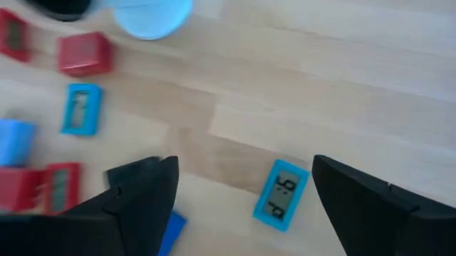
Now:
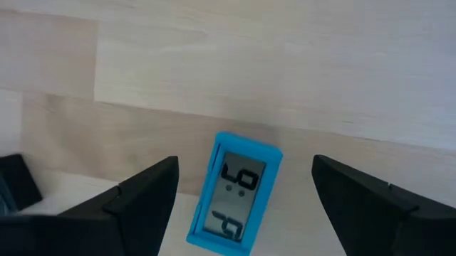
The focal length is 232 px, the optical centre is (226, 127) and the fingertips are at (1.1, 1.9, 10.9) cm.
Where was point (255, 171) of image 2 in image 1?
[294, 181]
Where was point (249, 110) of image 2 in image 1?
[292, 150]
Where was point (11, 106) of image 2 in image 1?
[161, 131]
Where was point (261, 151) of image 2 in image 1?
[298, 170]
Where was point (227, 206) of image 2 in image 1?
[276, 199]
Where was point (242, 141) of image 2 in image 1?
[288, 164]
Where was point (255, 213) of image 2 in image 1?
[292, 204]
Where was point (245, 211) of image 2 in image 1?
[286, 203]
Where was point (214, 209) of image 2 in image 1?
[269, 200]
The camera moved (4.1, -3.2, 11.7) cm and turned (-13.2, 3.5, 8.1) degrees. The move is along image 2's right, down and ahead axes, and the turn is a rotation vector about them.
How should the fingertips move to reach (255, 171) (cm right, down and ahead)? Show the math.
Match in image 1: (294, 181)
Lens distortion: small
With the camera's turn undone = (294, 181) rotated by (13.2, -3.5, -8.1) degrees = (281, 118)
Disparity in y = 118 − 171 = -53 px
Pixels from centre = 118 − 127 = -9 px
Depth = (focal length × move down − pixels from centre × move ahead) / disparity = (232 × (-3.2) − (-9) × 11.7) / (-53) = (-742.4 − (-105.3)) / (-53) = -637.1 / (-53) = 12.0 cm
Right of the camera = (x − centre x) × depth / focal length = (255 − 226) × 12.0 / 232 = 1.5 cm
Down from the camera = (y − centre y) × depth / focal length = (171 − 127) × 12.0 / 232 = 2.3 cm
Offset = (right, down, depth) − fingertips = (1.5, 2.3, 12.0) − (1.1, 1.9, 10.9) = (0.4, 0.4, 1.1) cm
If I closed now, would that point be between the fingertips? maybe
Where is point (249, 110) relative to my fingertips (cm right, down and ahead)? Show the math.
Match in image 1: (292, 150)
Lens distortion: small
With the camera's turn undone = (292, 150) rotated by (13.2, -3.5, -8.1) degrees = (276, 88)
Disparity in x = 276 − 249 = 27 px
Pixels from centre = 276 − 226 = 50 px
Depth = (focal length × move right − pixels from centre × move ahead) / disparity = (232 × 4.1 − 50 × 11.7) / 27 = (951.2 − 585) / 27 = 366.2 / 27 = 13.6 cm
Right of the camera = (x − centre x) × depth / focal length = (249 − 226) × 13.6 / 232 = 1.3 cm
Down from the camera = (y − centre y) × depth / focal length = (110 − 127) × 13.6 / 232 = -1.0 cm
Offset = (right, down, depth) − fingertips = (1.3, -1.0, 13.6) − (1.1, 1.9, 10.9) = (0.2, -2.9, 2.7) cm
If I closed now, would that point be between the fingertips? no
